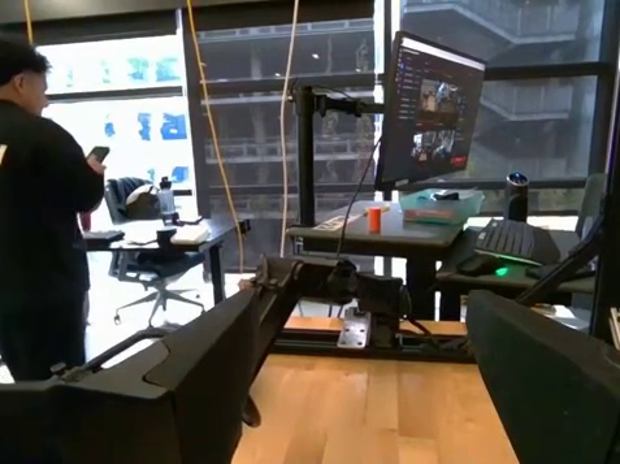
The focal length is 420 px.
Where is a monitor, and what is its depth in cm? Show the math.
Location: (434, 76)
Edge pixels: (418, 181), (440, 46)
Size in the image = √((440 - 418)² + (181 - 46)²) = 137 px
Actual size ≈ 36.6 cm
Depth = focal length × actual size / size in the image = 420 × 36.6 / 137 = 112.2 cm
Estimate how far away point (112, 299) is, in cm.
315.4
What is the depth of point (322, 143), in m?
3.240
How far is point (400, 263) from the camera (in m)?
1.100
